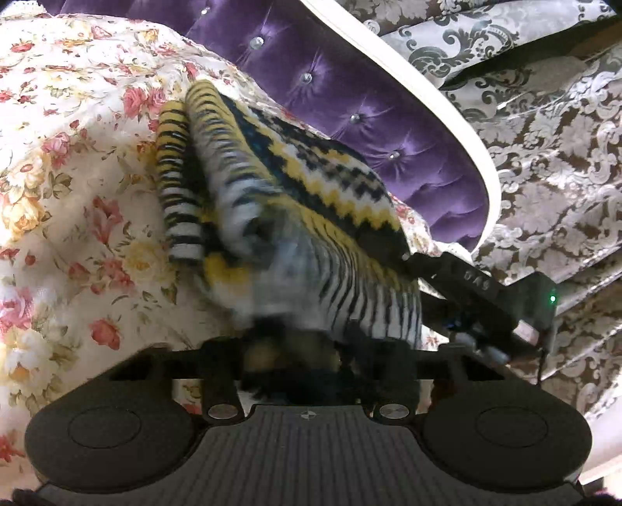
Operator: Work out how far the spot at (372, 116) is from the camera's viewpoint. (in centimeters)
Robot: 38.5 cm
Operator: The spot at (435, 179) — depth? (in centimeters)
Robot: 46.4 cm
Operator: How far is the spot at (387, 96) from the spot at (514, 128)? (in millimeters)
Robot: 281 mm
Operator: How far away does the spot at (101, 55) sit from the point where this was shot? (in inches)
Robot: 6.0 in
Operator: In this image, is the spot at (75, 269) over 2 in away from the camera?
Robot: yep
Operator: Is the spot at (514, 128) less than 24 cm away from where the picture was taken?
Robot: nope
